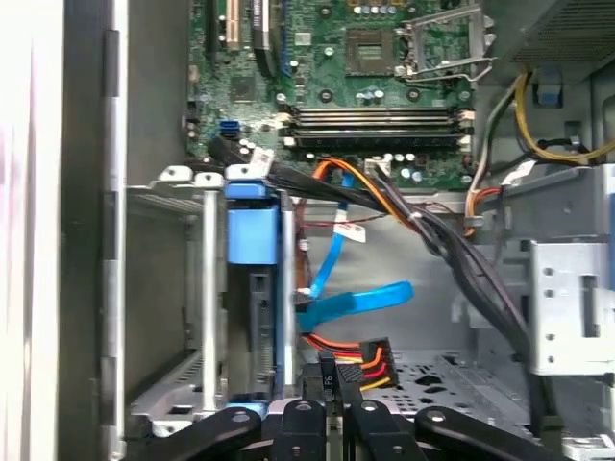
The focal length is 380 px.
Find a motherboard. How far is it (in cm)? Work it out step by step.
Location: (361, 82)
Opposite edges: (188, 95), (472, 95)
Size in pixels = 472 - 188 = 284 px
Real size ≈ 24.3 cm
Distance from the camera = focal length · real size / size in pixels = 380 · 24.3 / 284 = 32.5 cm
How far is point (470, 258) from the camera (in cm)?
24.4
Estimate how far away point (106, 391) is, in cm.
17.2
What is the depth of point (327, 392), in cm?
14.6
